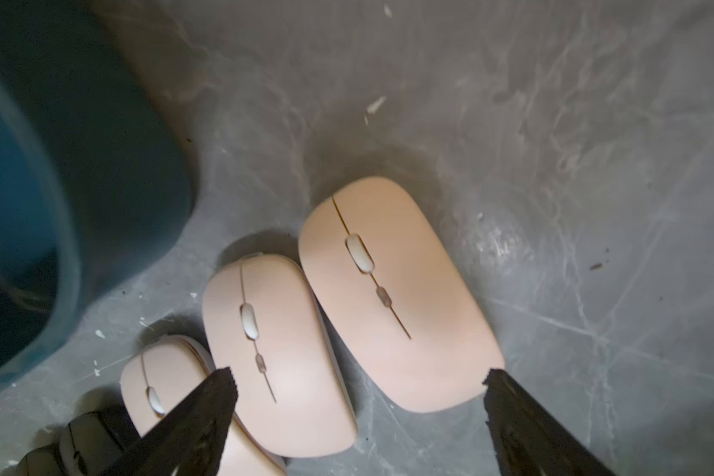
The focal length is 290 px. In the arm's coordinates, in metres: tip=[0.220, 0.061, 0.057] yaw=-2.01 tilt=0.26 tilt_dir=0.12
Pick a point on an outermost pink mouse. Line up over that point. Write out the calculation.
Outermost pink mouse: pixel (396, 294)
Where the gripper would land: (359, 329)
Offset right in the picture ~ 0.014 m
Offset up in the picture ~ 0.017 m
Picture right, in the arm's axes = (cos(yaw), sin(yaw)) = (cos(-2.01), sin(-2.01)) = (-0.425, -0.905)
Picture up, in the arm's axes = (-sin(yaw), cos(yaw)) = (0.905, -0.425)
Move = offset right * picture right + offset up * picture up = 0.014 * (-0.425, -0.905) + 0.017 * (0.905, -0.425) = (0.009, -0.020) m
Goal = tip + move = (0.220, 0.061) + (0.009, -0.020) = (0.229, 0.041) m
Distance to move = sqrt(0.009**2 + (-0.020)**2) = 0.022 m
Lined up before moving (within 0.02 m)? 0.022 >= 0.02, so no
